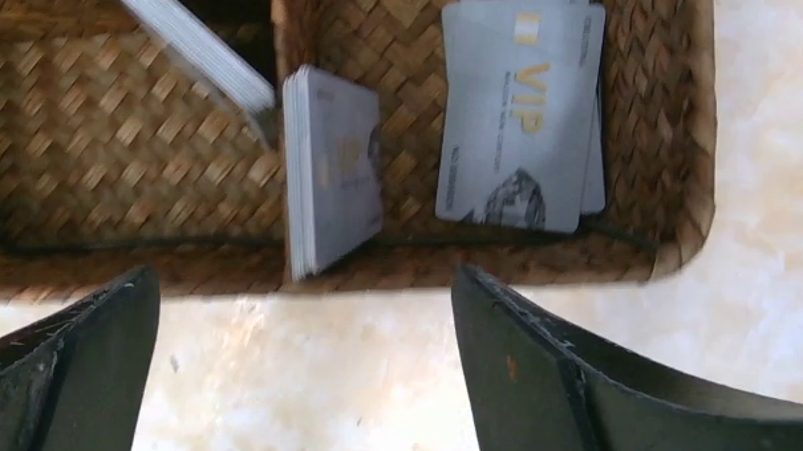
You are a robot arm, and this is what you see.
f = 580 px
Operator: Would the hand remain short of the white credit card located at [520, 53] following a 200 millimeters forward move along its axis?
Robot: No.
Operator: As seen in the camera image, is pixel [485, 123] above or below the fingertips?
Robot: Above.
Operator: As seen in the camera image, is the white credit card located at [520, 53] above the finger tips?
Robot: Yes.
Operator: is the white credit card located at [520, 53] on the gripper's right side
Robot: Yes.
